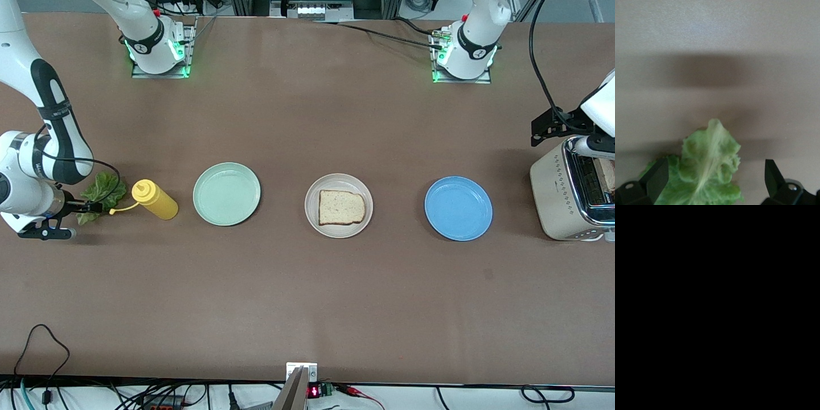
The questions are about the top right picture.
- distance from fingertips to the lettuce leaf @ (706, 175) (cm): 1.6
